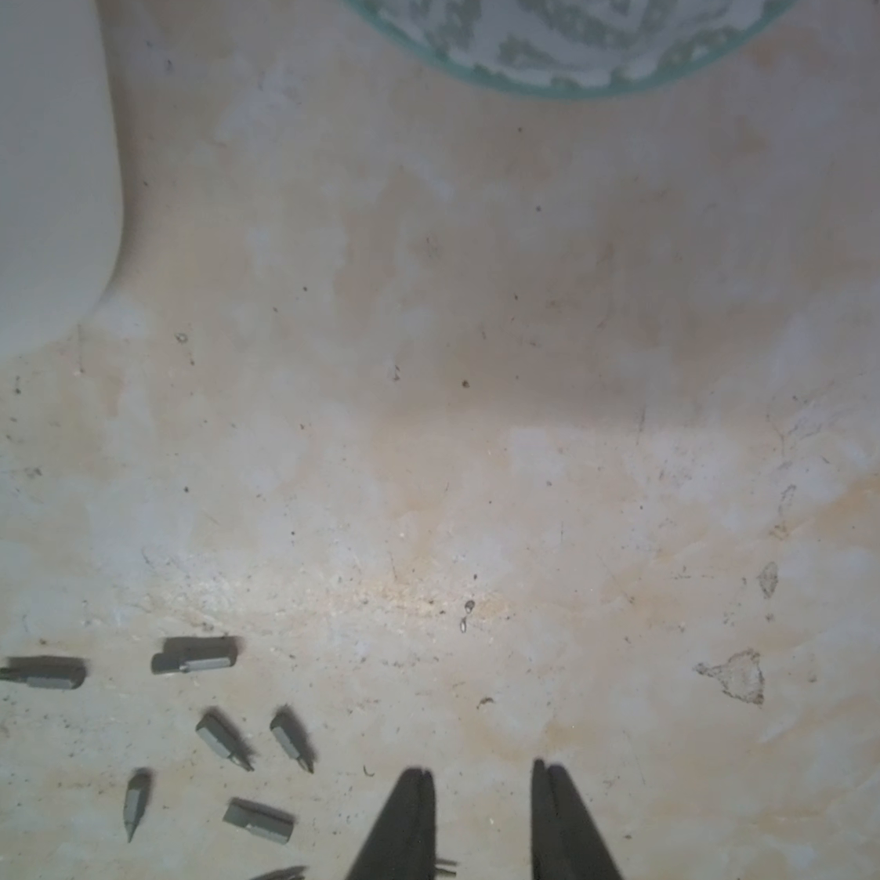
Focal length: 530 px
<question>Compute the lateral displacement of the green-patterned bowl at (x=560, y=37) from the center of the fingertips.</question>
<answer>1.1 cm right</answer>
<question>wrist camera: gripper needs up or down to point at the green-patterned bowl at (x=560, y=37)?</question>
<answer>up</answer>
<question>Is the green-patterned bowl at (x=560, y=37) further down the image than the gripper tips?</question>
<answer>no</answer>
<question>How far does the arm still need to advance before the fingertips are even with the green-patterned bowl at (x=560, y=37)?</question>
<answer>about 8.9 cm</answer>
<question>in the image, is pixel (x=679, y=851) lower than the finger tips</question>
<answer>yes</answer>
